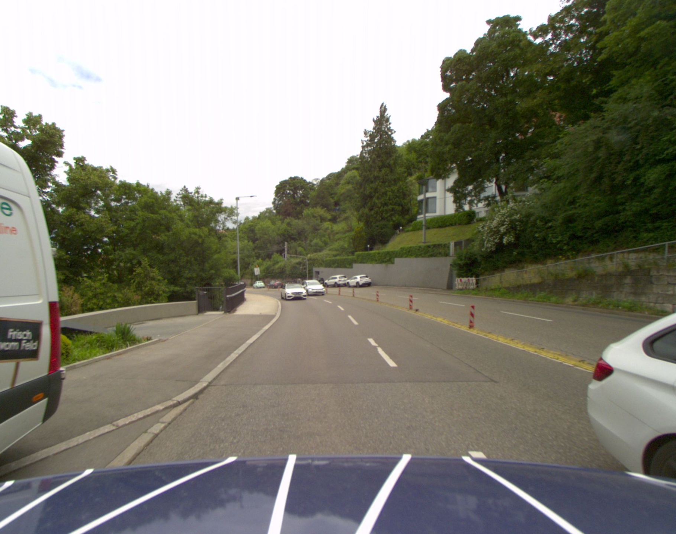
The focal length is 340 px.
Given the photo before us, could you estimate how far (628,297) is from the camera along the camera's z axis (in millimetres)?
13822

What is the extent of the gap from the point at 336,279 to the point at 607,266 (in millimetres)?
36421

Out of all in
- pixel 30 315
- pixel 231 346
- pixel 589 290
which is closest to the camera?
pixel 30 315

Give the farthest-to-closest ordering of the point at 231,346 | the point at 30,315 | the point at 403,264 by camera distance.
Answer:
the point at 403,264
the point at 231,346
the point at 30,315

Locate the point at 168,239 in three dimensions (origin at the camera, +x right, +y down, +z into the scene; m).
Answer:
(-11.05, -1.79, 20.65)

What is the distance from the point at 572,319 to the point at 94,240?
31.9 metres

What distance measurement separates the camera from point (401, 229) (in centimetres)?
6310

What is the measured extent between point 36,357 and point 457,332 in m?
10.4

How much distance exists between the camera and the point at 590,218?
17.9 meters

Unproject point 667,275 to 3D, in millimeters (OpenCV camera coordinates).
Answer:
(10394, 341, 12454)

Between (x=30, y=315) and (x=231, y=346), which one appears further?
(x=231, y=346)

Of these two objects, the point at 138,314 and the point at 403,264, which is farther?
the point at 403,264

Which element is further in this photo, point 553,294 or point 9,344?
point 553,294

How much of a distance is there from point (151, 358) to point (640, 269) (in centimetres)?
1608

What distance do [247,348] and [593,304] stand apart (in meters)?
14.1

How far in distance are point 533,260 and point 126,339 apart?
22424 millimetres

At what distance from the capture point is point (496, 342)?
890 centimetres

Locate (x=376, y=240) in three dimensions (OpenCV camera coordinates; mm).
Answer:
(5851, -4355, 57778)

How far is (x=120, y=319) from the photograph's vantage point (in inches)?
504

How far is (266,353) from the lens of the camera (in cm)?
785

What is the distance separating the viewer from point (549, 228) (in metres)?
20.3

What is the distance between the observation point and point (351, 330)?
37.8 ft

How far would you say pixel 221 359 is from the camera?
704cm
